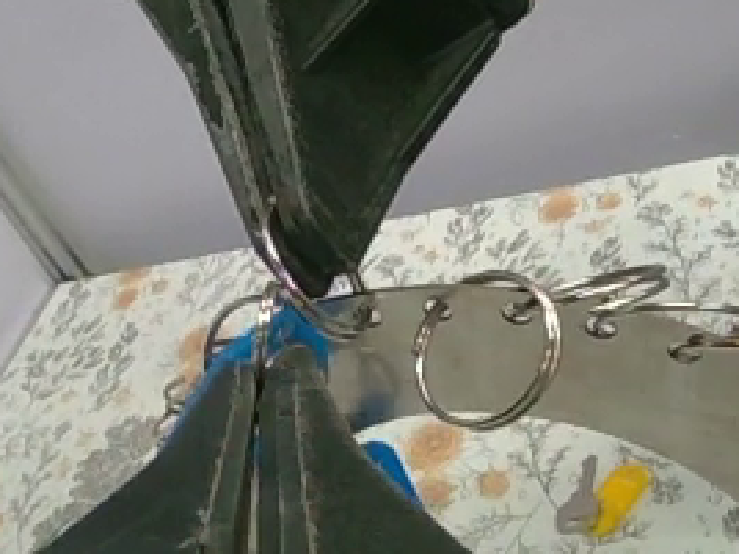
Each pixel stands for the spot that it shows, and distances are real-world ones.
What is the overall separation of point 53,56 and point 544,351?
0.848m

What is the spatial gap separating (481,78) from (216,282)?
28.6cm

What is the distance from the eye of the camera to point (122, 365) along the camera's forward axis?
897 mm

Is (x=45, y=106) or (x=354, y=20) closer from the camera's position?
(x=354, y=20)

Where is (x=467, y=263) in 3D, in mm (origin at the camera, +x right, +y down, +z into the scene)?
(72, -10, 808)

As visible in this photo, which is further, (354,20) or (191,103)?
(191,103)

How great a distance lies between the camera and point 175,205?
1.012 metres

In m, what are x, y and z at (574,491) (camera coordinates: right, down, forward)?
(0.113, 0.120, 0.611)

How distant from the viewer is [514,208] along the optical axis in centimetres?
83.4

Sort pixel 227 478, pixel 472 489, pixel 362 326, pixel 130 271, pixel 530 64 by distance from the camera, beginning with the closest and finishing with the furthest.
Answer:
pixel 227 478
pixel 362 326
pixel 472 489
pixel 530 64
pixel 130 271

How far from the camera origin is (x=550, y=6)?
0.794 metres

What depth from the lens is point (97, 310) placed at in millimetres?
984

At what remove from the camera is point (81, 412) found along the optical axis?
87.2 centimetres

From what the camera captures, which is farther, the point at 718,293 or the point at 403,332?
the point at 718,293

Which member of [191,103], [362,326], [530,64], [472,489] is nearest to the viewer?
[362,326]

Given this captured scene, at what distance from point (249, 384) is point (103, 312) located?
0.881 metres

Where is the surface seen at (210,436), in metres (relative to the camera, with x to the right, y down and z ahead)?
(-0.016, 0.016, 0.109)

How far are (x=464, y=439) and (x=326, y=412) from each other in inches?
22.17

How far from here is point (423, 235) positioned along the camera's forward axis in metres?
0.855

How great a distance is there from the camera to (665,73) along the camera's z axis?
809mm

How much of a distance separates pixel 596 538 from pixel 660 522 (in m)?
0.034

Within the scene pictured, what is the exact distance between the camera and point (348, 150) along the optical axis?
168 mm

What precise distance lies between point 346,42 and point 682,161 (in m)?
0.719
